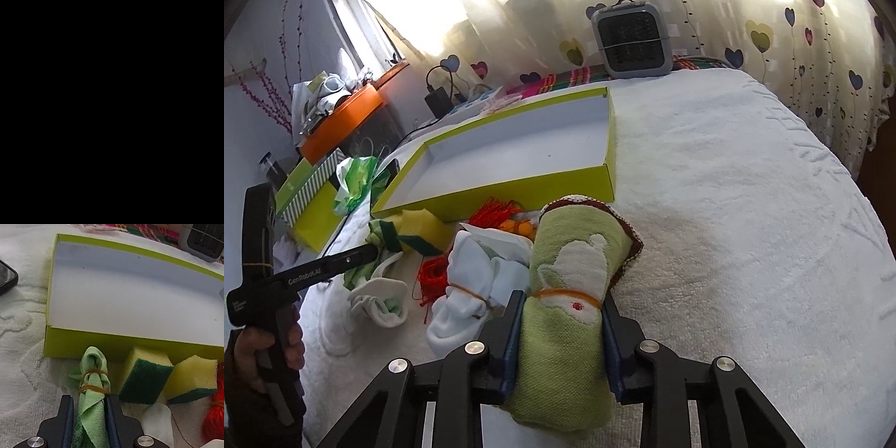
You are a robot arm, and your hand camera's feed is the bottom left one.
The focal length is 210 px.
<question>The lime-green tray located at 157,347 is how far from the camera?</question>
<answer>15.7 centimetres from the camera.</answer>
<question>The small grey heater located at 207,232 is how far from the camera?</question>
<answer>39.8 centimetres from the camera.</answer>
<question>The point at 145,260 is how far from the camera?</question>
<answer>26.5 centimetres from the camera.</answer>
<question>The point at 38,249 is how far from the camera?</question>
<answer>24.7 centimetres from the camera.</answer>
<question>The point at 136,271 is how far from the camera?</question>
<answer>26.9 centimetres from the camera.</answer>
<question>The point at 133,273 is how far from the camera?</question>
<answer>26.5 centimetres from the camera.</answer>
